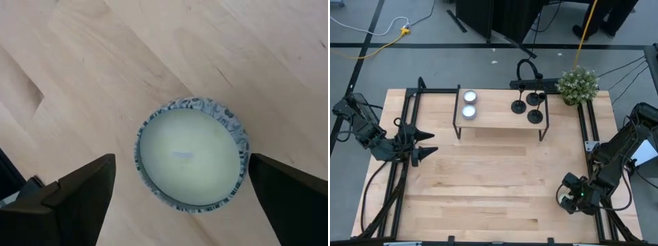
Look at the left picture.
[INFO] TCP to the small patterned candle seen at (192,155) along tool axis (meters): 0.008
